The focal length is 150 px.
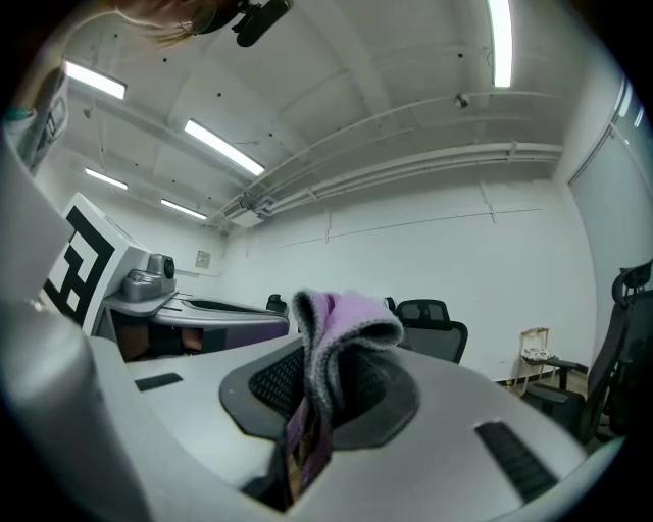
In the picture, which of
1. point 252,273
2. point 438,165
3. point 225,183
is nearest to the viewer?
point 438,165

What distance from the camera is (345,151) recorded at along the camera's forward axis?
2018mm

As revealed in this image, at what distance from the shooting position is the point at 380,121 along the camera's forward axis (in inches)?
70.98

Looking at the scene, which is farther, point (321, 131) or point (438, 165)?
point (321, 131)

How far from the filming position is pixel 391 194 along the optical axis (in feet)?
7.11

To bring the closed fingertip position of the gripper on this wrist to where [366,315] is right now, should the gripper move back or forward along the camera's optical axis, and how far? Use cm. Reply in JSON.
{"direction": "back", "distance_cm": 3.4}

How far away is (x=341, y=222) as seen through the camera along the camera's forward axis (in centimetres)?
250.2

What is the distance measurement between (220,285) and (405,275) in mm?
4906

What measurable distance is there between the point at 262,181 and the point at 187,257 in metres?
3.24

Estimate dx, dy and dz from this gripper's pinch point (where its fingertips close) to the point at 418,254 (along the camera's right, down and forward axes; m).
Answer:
(1.162, -0.108, 1.676)

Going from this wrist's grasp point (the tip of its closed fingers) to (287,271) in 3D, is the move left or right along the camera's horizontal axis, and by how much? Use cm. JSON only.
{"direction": "left", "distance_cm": 75.0}

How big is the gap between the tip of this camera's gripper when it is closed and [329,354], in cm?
3.6

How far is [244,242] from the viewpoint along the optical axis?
13.028 feet

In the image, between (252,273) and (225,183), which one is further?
(252,273)

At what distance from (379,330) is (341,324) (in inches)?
0.80

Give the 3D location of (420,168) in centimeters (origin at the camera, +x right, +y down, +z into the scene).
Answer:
(117.9, -113.8, 160.9)

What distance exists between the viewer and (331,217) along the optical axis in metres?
2.64

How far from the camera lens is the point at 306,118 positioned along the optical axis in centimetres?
184.1

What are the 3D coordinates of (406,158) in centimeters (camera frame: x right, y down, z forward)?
(94.3, -119.6, 152.9)

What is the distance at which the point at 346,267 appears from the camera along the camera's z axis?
2.25m

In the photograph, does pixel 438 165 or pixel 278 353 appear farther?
pixel 438 165

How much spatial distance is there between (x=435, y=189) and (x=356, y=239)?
138.0cm

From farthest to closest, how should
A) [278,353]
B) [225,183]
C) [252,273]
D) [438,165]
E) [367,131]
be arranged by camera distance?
[252,273]
[225,183]
[367,131]
[438,165]
[278,353]

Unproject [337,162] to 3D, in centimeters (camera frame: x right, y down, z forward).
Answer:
(17.2, -168.7, 244.3)

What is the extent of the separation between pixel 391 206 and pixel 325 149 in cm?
148.0

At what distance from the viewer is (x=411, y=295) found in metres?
1.72

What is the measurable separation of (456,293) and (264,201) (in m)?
3.45
